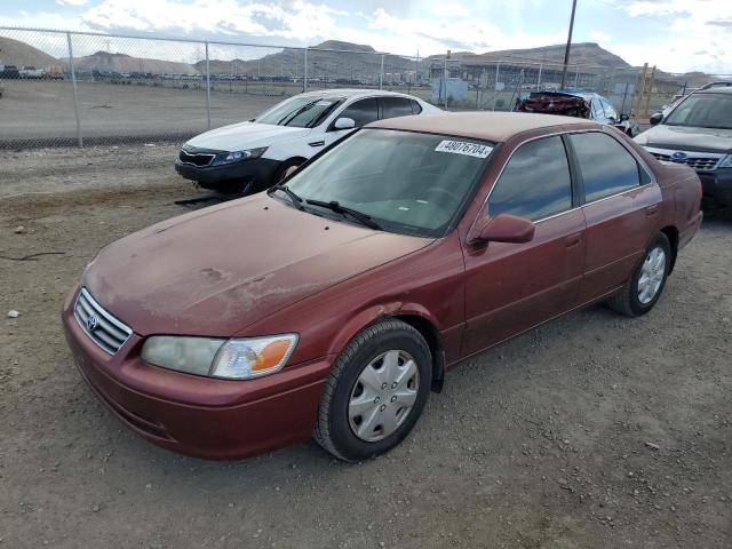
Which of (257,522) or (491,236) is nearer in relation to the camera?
(257,522)

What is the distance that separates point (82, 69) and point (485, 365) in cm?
1355

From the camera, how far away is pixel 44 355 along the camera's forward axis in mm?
3680

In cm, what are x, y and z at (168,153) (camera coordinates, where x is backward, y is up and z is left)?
(-1191, 249, 408)

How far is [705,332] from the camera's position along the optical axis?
443 cm

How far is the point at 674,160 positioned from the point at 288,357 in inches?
279

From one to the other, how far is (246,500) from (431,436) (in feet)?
3.37

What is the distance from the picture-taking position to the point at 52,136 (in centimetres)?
1287

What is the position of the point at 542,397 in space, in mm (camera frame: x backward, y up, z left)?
(-3492, -745, -1071)

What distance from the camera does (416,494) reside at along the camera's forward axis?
266 cm

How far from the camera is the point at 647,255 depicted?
4422 mm

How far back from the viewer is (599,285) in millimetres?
4008

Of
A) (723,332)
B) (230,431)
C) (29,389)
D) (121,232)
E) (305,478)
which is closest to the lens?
(230,431)

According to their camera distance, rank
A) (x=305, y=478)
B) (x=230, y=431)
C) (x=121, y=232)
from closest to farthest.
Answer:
(x=230, y=431) → (x=305, y=478) → (x=121, y=232)

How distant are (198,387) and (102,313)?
0.72m

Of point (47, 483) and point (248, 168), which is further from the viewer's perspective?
point (248, 168)

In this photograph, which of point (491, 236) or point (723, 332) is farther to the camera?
point (723, 332)

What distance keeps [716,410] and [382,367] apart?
2143 millimetres

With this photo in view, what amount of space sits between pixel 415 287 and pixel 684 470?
163cm

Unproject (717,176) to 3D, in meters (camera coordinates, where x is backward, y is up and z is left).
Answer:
(-7.16, 1.22, -4.37)

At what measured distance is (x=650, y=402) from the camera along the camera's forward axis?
3.49 metres

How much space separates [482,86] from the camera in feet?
70.2

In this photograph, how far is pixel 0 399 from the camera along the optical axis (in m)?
3.21
